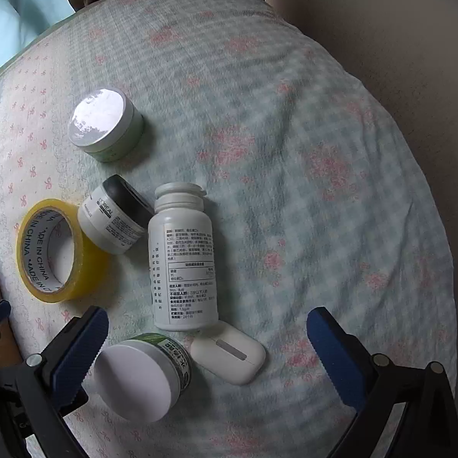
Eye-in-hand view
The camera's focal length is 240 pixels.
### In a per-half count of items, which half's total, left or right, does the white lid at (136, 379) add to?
left

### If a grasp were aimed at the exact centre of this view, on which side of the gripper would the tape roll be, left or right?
left

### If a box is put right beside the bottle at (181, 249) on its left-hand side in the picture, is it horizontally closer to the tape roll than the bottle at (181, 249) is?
yes

